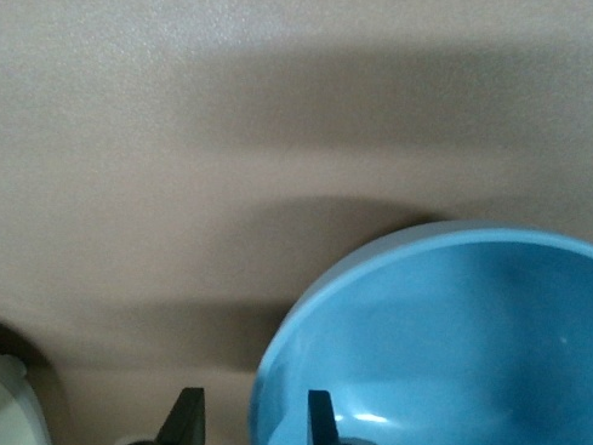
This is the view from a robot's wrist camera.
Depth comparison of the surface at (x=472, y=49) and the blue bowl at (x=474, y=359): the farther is the blue bowl at (x=474, y=359).
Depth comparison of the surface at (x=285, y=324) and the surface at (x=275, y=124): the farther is the surface at (x=275, y=124).
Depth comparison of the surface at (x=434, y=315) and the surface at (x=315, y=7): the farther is the surface at (x=434, y=315).
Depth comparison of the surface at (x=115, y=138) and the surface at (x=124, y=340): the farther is the surface at (x=124, y=340).
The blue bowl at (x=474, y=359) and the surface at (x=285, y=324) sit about 0.10 meters from each other.
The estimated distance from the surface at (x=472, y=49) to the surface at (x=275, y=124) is 0.07 meters.
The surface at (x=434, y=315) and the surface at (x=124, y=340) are 0.13 meters apart.
